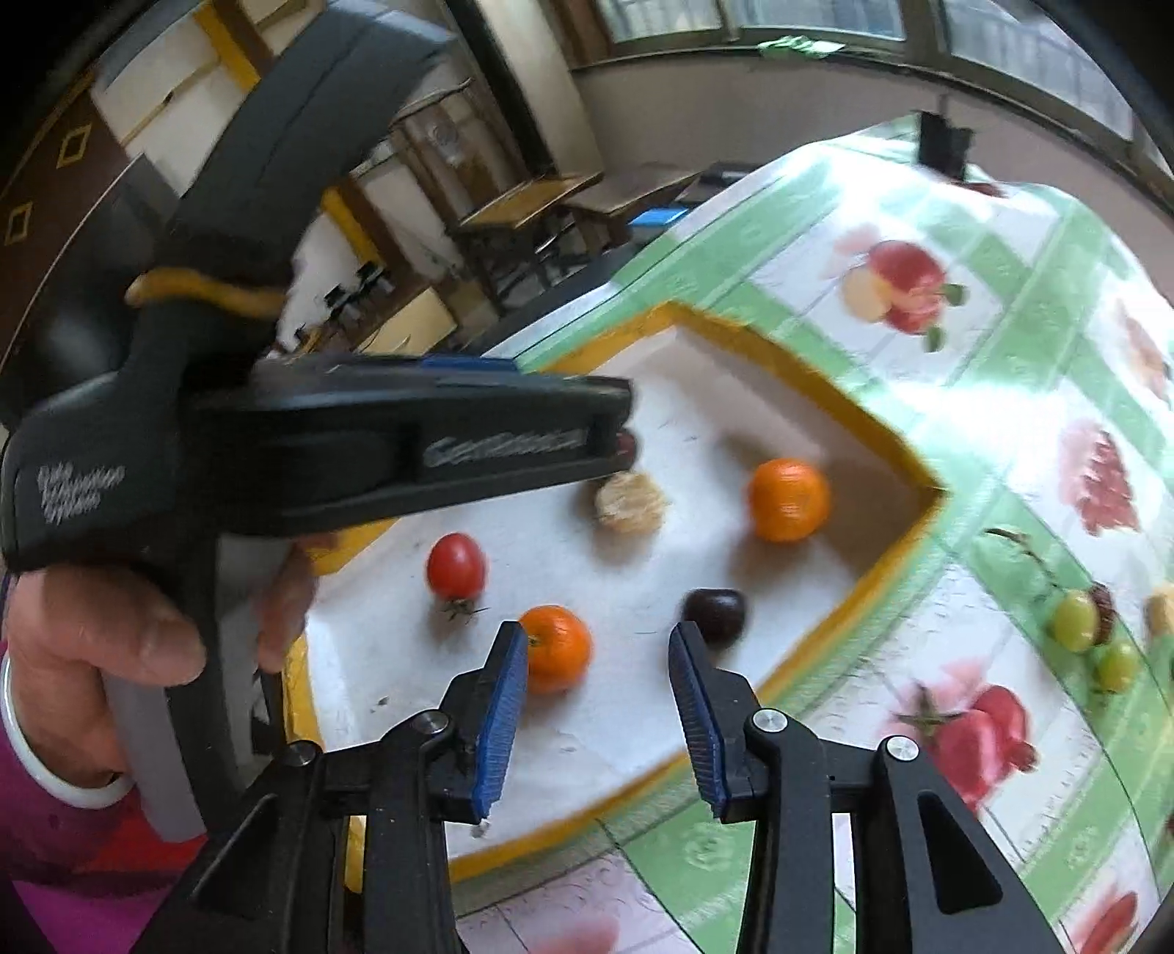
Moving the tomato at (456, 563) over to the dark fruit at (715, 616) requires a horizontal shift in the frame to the right.
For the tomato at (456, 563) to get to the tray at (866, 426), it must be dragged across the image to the right.
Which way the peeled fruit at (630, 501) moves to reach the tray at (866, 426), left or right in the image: right.
